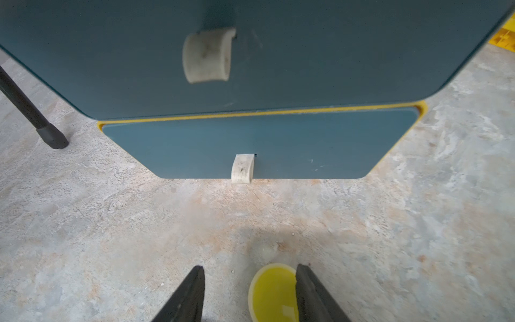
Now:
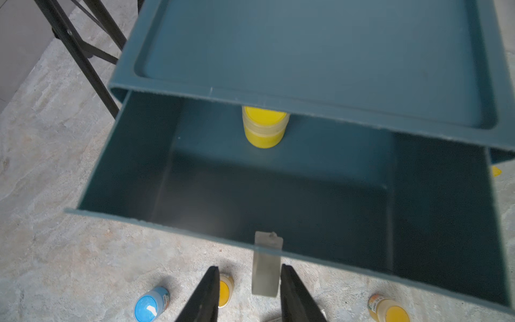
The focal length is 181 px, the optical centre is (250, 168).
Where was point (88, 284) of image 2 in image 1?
out of view
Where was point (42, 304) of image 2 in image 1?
out of view
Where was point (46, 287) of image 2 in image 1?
out of view
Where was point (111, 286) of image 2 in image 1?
out of view
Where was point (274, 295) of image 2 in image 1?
moved
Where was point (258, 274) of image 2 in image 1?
moved
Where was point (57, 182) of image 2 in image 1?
out of view
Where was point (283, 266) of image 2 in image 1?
on the gripper
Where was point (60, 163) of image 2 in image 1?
out of view
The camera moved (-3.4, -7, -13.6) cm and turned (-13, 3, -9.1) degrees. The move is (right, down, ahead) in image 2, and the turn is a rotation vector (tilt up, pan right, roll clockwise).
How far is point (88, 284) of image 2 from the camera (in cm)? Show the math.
In image 1: out of view, so can't triangulate
Depth ≈ 27.7 cm
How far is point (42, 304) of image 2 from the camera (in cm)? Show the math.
In image 1: out of view, so can't triangulate
Depth ≈ 27.3 cm
